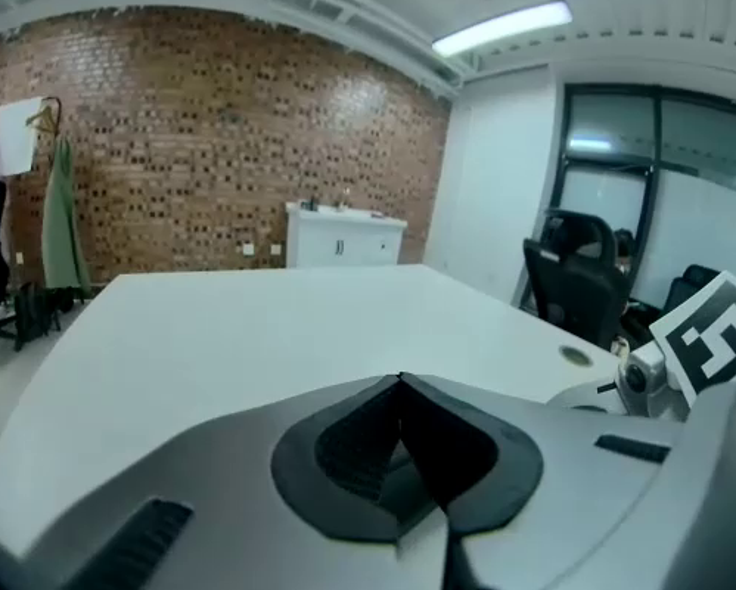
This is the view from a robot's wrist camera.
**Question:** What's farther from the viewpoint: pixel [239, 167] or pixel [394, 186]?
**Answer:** Seen from the camera, of pixel [239, 167] and pixel [394, 186] the further one is pixel [394, 186].

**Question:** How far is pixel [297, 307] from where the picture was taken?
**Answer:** As far as I can tell, pixel [297, 307] is 0.36 m from the camera.

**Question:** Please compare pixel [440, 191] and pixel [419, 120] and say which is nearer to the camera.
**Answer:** From the camera's viewpoint, the closer of pixel [440, 191] and pixel [419, 120] is pixel [419, 120].

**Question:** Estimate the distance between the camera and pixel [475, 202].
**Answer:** Pixel [475, 202] lies at roughly 2.04 m from the camera.

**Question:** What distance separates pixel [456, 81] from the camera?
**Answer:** From the lens, pixel [456, 81] is about 1.76 m away.

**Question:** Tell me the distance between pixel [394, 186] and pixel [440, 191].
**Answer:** The Euclidean distance from pixel [394, 186] to pixel [440, 191] measures 0.65 m.

